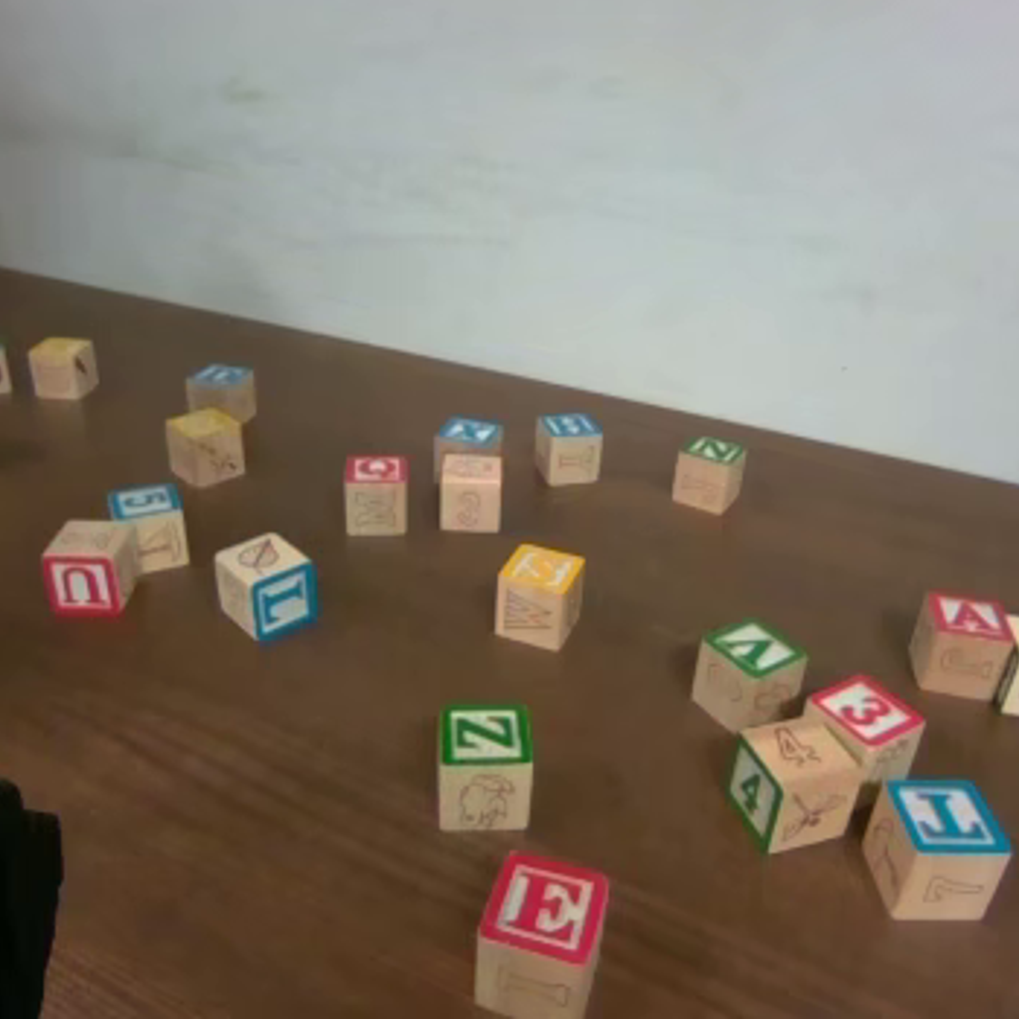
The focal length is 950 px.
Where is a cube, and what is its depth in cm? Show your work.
Location: (938, 848)
Endpoints: (863, 850), (1008, 850)
Size in pixels = 1008 - 863 = 145 px
Actual size ≈ 4.3 cm
Depth = focal length * actual size / size in pixels = 950 * 4.3 / 145 = 28.2 cm
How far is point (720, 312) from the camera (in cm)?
61.1
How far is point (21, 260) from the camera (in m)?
0.86
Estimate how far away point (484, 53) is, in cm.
60.4
